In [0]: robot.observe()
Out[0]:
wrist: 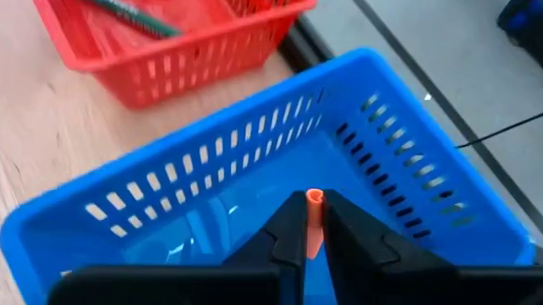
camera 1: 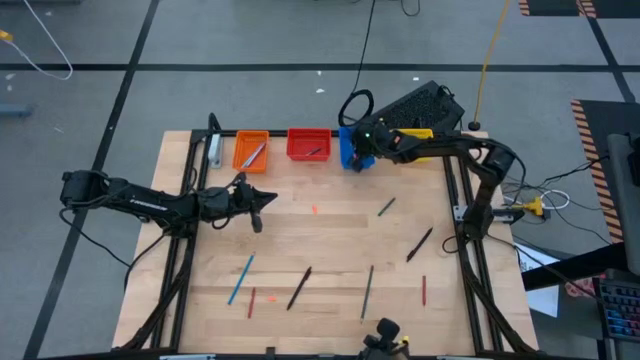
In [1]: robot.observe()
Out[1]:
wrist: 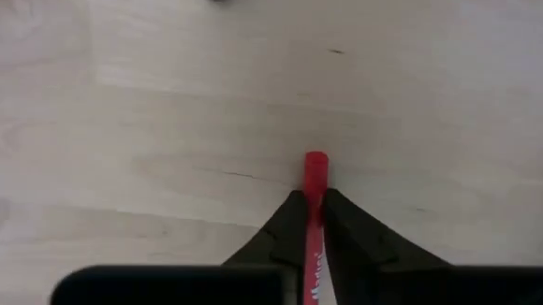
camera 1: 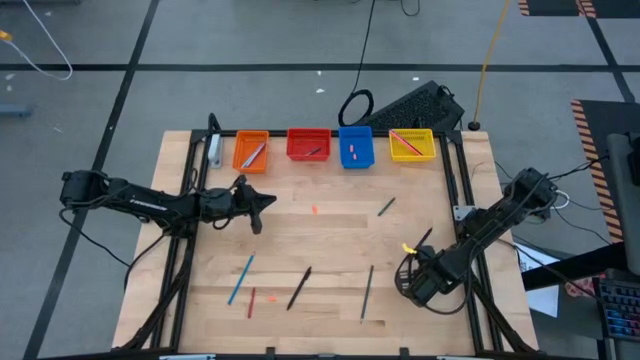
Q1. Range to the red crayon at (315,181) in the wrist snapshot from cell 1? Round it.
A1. I'd say 10 centimetres.

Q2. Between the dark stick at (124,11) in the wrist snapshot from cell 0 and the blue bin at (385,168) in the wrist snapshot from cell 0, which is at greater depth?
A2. That would be the dark stick.

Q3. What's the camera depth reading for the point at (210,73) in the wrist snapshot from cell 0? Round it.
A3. It's about 16 centimetres away.

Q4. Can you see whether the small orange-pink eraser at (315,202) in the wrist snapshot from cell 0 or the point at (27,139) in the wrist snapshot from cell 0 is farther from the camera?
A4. The point at (27,139) in the wrist snapshot from cell 0.

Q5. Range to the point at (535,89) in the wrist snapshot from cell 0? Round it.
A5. Maybe 157 centimetres.

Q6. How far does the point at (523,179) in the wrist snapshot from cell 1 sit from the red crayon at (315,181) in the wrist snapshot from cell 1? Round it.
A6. About 7 centimetres.

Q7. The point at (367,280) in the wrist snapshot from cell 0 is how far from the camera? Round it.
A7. It's about 6 centimetres away.

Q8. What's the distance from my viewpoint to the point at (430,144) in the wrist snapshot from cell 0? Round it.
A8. The point at (430,144) in the wrist snapshot from cell 0 sits about 13 centimetres away.

